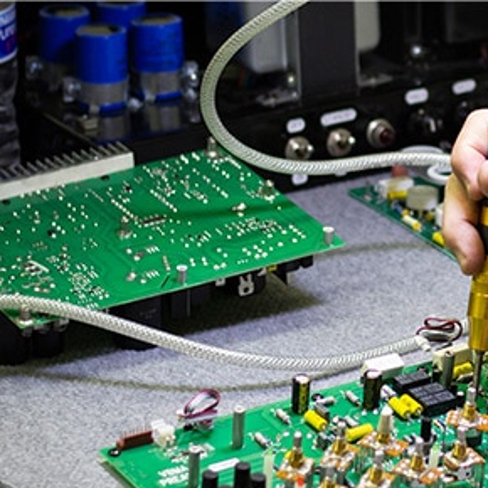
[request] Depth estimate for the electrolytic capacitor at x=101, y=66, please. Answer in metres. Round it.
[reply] 1.41 m.
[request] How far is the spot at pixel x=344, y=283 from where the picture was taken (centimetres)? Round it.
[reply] 133 cm.
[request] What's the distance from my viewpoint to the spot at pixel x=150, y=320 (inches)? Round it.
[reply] 49 in.
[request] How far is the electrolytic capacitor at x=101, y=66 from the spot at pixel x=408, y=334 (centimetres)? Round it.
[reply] 28 cm.
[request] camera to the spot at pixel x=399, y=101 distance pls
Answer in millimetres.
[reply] 1459 mm.
